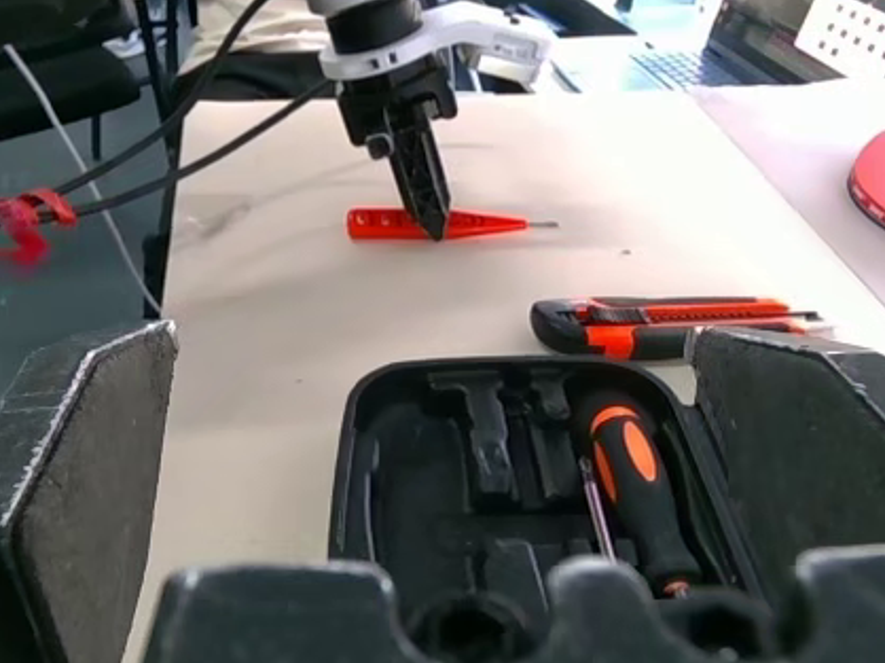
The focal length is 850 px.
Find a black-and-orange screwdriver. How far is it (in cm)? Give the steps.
Location: (631, 475)
Opposite edges: (612, 505), (669, 482)
Apparent size = sqrt((669 - 612)**2 + (505 - 482)**2) = 61 px
Physical size ~ 2.2 cm
Distance from the camera = focal length * physical size / apparent size = 850 * 2.2 / 61 = 30.7 cm
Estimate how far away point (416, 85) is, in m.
0.43
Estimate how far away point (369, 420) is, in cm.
34.3
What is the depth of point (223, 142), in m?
0.56
